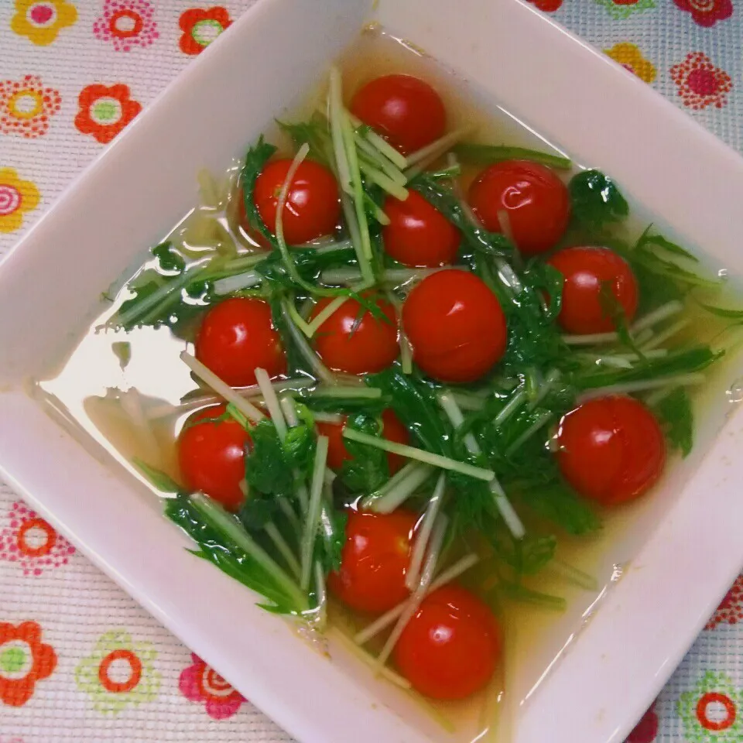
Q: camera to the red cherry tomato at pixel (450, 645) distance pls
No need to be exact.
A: Approx. 27 cm
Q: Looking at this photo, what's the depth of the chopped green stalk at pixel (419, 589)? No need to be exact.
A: Approx. 28 cm
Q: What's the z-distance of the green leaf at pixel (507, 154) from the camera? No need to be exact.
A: Approx. 30 cm
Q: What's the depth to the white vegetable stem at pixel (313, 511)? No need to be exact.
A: Approx. 27 cm
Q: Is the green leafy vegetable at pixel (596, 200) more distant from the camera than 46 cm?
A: No
